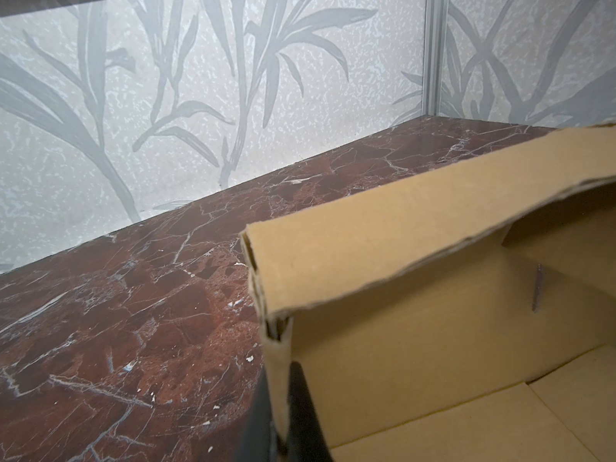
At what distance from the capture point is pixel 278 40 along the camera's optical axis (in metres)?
0.545

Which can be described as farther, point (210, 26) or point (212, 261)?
point (210, 26)

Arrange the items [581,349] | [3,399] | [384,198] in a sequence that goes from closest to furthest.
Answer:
[384,198] → [581,349] → [3,399]

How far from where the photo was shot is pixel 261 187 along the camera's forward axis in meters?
0.538

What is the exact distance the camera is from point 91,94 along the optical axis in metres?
0.437

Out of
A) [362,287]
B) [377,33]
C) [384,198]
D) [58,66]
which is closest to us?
[362,287]

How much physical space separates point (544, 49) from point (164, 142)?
2.497ft

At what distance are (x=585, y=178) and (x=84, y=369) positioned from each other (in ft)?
1.236

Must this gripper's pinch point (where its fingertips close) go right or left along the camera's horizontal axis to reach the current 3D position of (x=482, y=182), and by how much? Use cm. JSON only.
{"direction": "right", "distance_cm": 6.6}

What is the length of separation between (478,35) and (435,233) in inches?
29.85

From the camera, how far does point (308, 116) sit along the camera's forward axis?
63.5cm

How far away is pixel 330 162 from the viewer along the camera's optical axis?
58.4 centimetres

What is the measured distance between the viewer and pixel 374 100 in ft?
2.289

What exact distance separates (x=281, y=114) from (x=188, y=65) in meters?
0.211

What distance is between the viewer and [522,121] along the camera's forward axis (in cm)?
60.2

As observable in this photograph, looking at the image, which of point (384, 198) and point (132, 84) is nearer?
point (384, 198)

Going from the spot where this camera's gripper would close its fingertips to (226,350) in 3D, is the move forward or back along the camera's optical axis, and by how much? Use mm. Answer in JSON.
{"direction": "forward", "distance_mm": 144}

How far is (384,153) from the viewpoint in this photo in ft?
1.848

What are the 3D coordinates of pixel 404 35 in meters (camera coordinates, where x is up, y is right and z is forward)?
(0.452, 0.236, 0.666)

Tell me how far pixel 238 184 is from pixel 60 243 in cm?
38.3

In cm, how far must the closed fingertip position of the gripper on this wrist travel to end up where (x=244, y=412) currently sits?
13.2

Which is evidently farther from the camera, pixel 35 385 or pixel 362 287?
pixel 35 385

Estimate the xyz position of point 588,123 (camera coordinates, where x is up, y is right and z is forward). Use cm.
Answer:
(18.3, 50.4, 51.6)

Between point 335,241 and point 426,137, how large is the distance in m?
0.608

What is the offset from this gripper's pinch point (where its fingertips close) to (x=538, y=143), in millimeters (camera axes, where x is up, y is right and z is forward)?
(82, 97, 14)

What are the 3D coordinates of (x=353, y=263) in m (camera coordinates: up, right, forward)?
(-0.008, 0.012, 0.069)

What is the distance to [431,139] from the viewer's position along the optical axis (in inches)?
22.81
